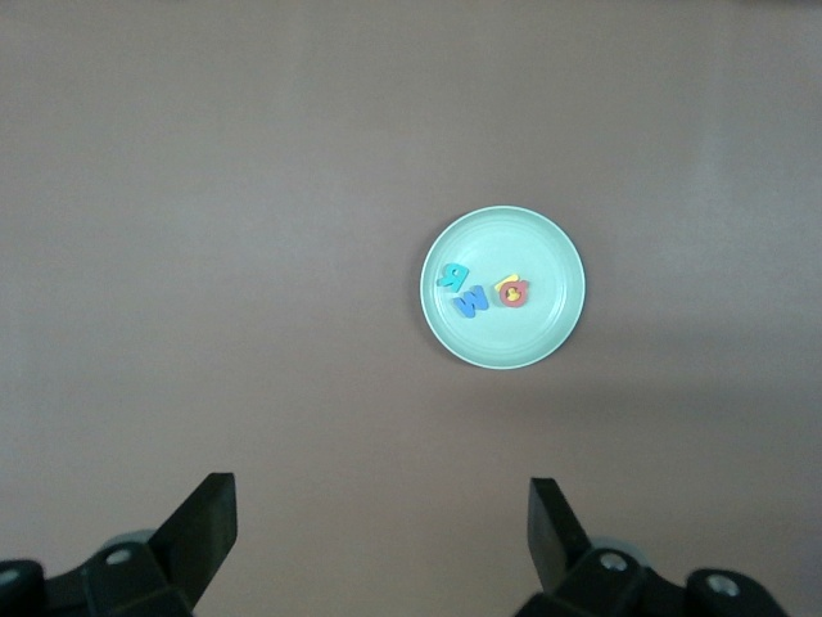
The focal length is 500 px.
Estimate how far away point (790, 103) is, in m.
0.60
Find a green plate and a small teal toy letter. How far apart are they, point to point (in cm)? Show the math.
Green plate: pixel (497, 241), depth ≈ 62.7 cm
Small teal toy letter: pixel (455, 273), depth ≈ 62.8 cm
Offset across the image ≈ 6.7 cm
Depth offset = 62.8 - 62.7 = 0.1 cm
Straight-line distance = sqrt(offset across the image^2 + depth offset^2) = sqrt(6.7^2 + 0.1^2) = 6.7 cm
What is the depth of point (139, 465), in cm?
67.9
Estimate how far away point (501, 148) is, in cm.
62.3
